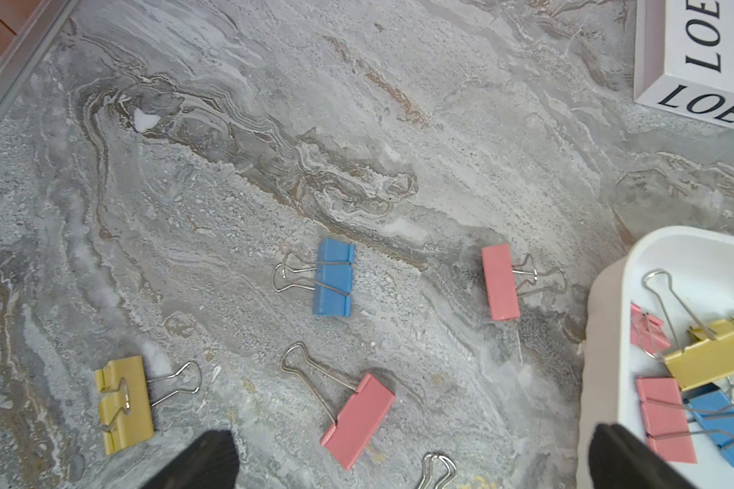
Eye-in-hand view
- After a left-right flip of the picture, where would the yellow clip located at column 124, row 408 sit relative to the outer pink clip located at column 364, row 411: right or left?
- right
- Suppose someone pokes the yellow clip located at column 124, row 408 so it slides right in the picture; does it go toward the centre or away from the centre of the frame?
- toward the centre
